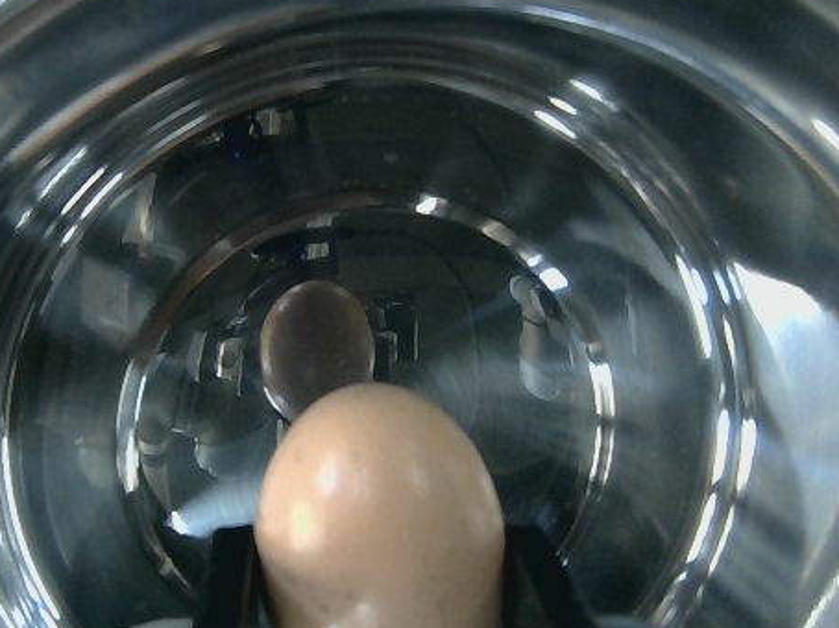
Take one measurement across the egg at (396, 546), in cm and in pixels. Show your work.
Physical span ≈ 4.1 cm
Edges: (257, 546), (503, 546)
Span in pixels = 503 - 257 = 246 px
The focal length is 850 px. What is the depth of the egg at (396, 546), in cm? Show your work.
Depth = focal length * physical span / span in pixels = 850 * 4.1 / 246 = 14.2 cm
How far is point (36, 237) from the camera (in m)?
0.206
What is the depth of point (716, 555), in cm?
23.0
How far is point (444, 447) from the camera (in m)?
0.149
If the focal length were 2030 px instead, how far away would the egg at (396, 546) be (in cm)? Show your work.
Depth = focal length * physical span / span in pixels = 2030 * 4.1 / 246 = 33.8 cm
